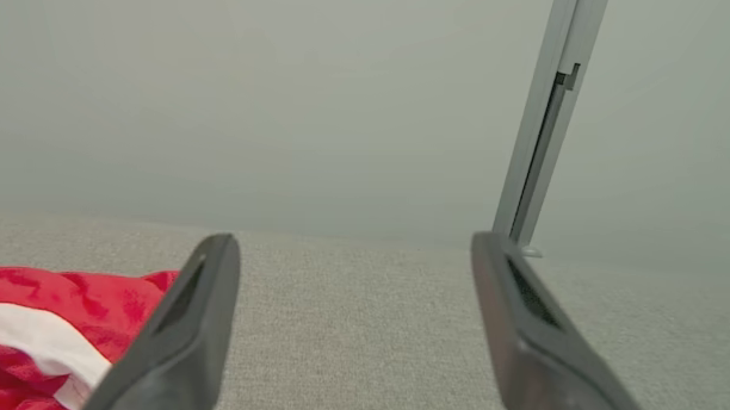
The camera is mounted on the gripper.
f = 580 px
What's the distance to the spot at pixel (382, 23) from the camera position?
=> Somewhere near 0.687 meters.
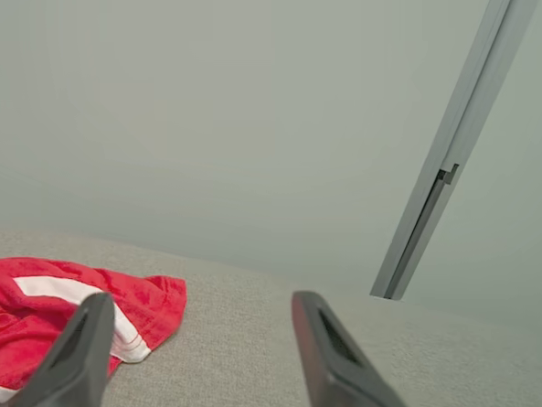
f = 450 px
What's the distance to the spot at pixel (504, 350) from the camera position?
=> Somewhere near 0.465 meters.
